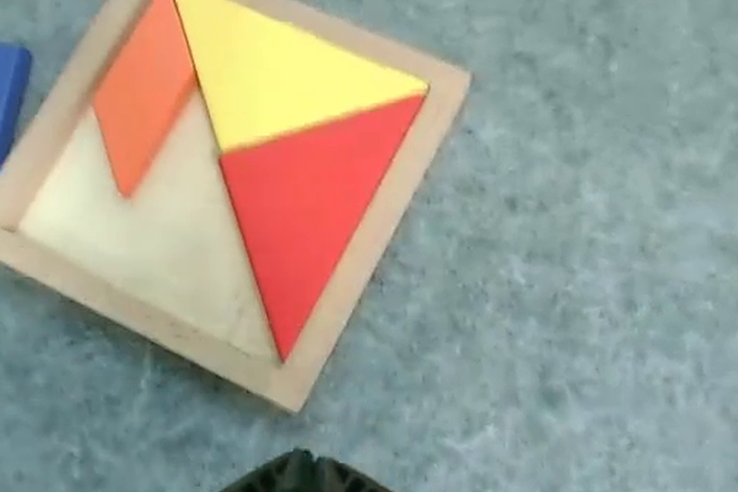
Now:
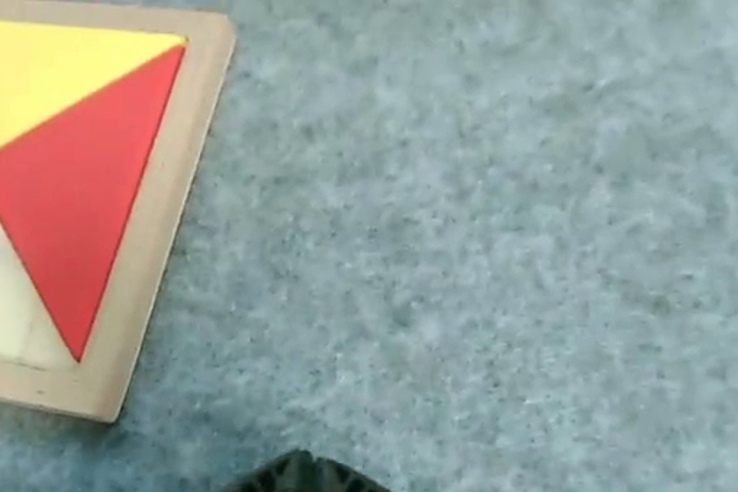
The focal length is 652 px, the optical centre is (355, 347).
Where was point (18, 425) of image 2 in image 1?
[214, 390]
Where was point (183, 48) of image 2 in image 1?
[424, 95]
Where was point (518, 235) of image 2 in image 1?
[665, 353]
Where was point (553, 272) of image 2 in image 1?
[685, 393]
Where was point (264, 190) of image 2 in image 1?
[461, 246]
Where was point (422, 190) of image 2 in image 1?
[596, 290]
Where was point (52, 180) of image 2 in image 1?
[288, 190]
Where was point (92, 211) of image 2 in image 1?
[318, 229]
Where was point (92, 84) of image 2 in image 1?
[337, 106]
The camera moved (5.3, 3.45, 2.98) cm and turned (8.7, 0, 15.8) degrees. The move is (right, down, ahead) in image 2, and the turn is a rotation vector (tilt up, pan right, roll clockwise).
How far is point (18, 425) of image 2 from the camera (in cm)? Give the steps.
Match in image 1: (214, 390)
Lens distortion: small
With the camera's turn undone = (214, 390) rotated by (-8.7, 0, -15.8) degrees = (242, 528)
Shift in x = 242 − 18 = 224 px
Pixels from centre = 242 − 355 = -113 px
Depth = (focal length × move right − pixels from centre × move ahead) ÷ shift = (652 × 5.3 − (-113) × 2.98) ÷ 224 = (3455.6 − (-336.74)) ÷ 224 = 3792.34 ÷ 224 = 16.9 cm
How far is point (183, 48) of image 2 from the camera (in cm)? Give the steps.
Match in image 1: (424, 95)
Lens distortion: small
With the camera's turn undone = (424, 95) rotated by (-8.7, 0, -15.8) degrees = (366, 193)
Shift in x = 366 − 183 = 183 px
Pixels from centre = 366 − 355 = 11 px
Depth = (focal length × move right − pixels from centre × move ahead) ÷ shift = (652 × 5.3 − 11 × 2.98) ÷ 183 = (3455.6 − 32.78) ÷ 183 = 3422.82 ÷ 183 = 18.7 cm
